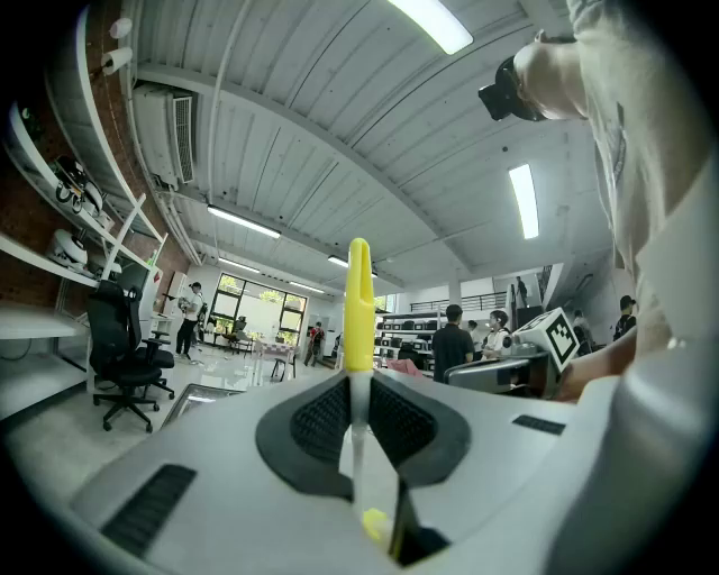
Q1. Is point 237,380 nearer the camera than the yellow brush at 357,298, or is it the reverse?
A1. the yellow brush at 357,298

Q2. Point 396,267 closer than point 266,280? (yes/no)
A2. yes

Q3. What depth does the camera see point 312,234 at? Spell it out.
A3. three hundred eleven centimetres

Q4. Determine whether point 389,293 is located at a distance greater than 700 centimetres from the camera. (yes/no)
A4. no

